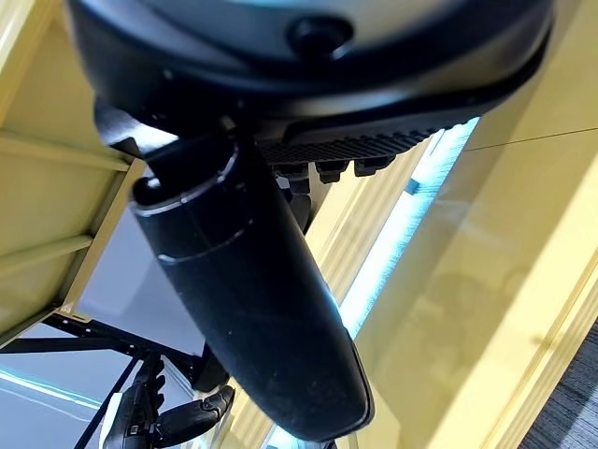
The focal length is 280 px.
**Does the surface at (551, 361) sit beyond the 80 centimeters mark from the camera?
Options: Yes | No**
No

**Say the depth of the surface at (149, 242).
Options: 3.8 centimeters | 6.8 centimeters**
6.8 centimeters

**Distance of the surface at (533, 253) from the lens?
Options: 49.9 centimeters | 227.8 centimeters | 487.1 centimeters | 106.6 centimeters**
49.9 centimeters

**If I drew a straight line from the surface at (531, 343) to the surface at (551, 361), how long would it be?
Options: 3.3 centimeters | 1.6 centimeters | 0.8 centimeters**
3.3 centimeters

